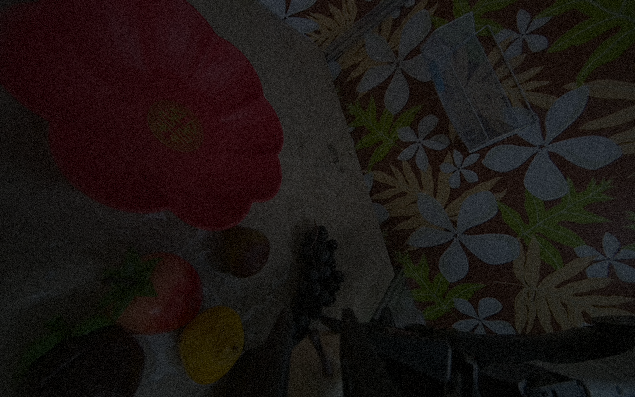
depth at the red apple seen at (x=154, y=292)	0.161 m
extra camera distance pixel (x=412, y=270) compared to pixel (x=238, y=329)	0.510 m
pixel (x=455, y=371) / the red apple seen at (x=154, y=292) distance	0.213 m
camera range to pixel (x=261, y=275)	0.304 m
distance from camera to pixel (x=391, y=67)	0.692 m
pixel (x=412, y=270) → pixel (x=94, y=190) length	0.770 m
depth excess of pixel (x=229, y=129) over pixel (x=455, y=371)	0.176 m
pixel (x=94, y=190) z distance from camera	0.156 m
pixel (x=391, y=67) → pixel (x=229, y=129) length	0.589 m
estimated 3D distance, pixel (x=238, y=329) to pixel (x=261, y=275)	0.093 m
